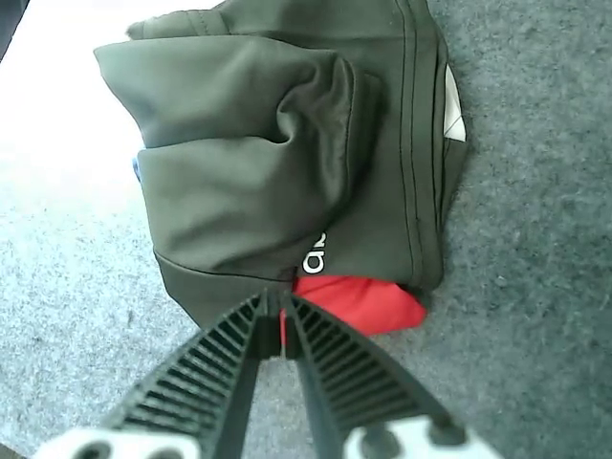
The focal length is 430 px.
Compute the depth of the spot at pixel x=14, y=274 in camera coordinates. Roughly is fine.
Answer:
It's about 0.35m away.
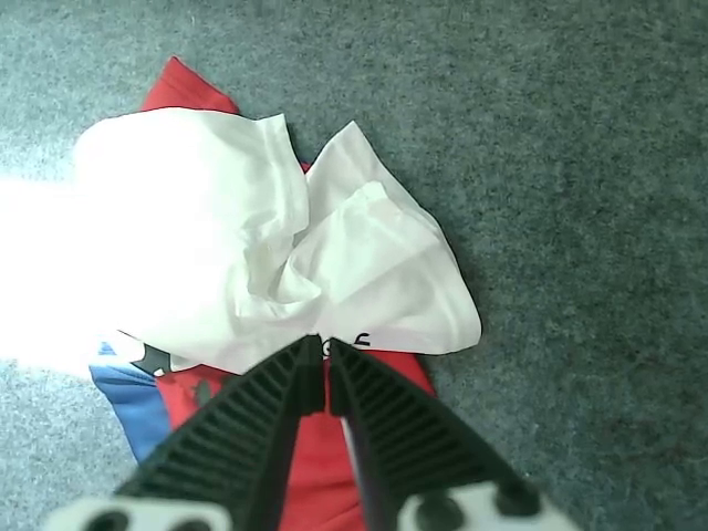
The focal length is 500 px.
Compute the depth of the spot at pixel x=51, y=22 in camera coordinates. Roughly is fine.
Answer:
It's about 0.39m away.
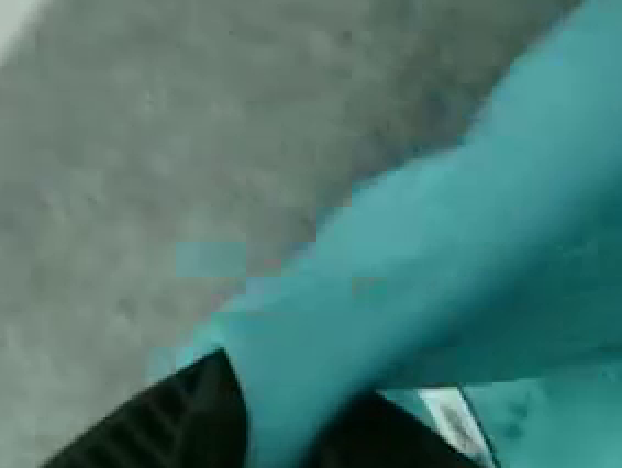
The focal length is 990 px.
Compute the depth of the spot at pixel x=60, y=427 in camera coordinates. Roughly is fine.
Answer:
It's about 0.35m away.
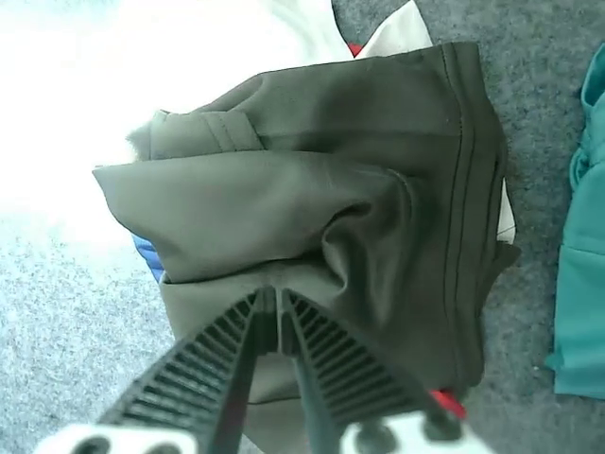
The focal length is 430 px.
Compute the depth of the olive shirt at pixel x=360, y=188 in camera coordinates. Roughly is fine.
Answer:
It's about 0.18m away.
